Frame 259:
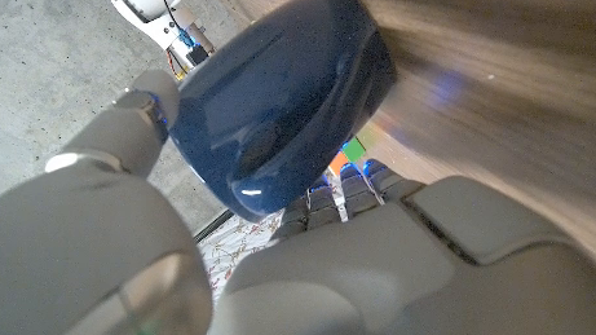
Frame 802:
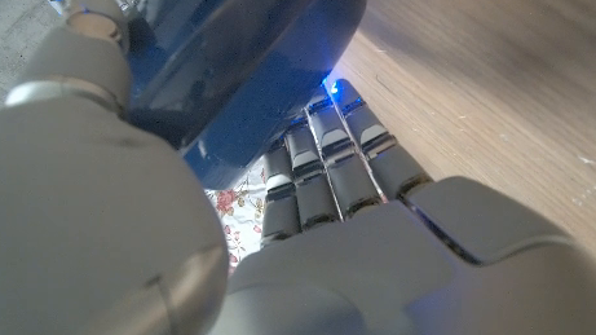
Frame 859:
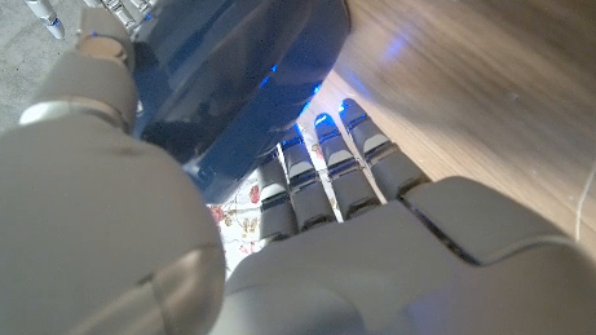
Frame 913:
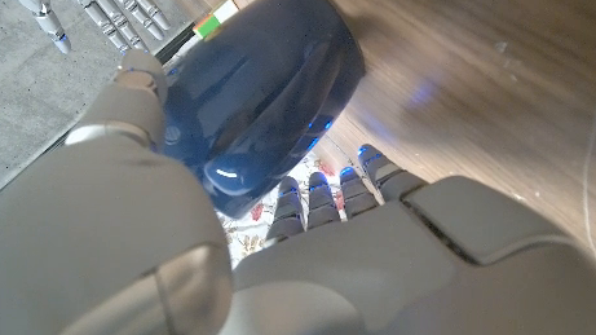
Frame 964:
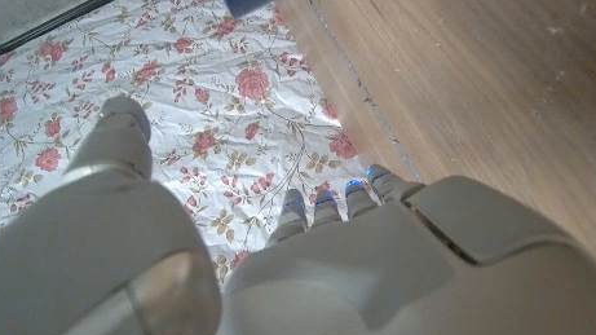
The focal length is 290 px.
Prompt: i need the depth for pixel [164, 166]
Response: 0.682m

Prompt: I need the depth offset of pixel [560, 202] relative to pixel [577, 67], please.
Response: 0.037m

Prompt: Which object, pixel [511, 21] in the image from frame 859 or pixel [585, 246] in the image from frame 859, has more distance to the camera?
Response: Pixel [585, 246] in the image from frame 859

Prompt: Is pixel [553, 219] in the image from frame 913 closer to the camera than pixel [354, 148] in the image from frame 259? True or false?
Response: True

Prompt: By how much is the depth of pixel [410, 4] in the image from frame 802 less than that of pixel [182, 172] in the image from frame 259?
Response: 0.951m

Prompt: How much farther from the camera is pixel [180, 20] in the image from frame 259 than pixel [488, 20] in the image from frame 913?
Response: 0.368m

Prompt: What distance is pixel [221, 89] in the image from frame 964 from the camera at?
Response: 0.719m

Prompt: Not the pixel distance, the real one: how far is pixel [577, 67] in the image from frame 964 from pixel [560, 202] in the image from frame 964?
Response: 0.067m

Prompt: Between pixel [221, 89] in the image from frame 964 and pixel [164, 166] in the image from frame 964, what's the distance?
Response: 0.213m

